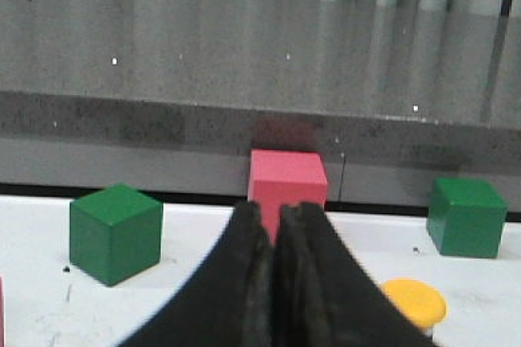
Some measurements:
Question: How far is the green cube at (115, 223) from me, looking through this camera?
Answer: 17.8 in

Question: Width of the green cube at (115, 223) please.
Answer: 2.5 in

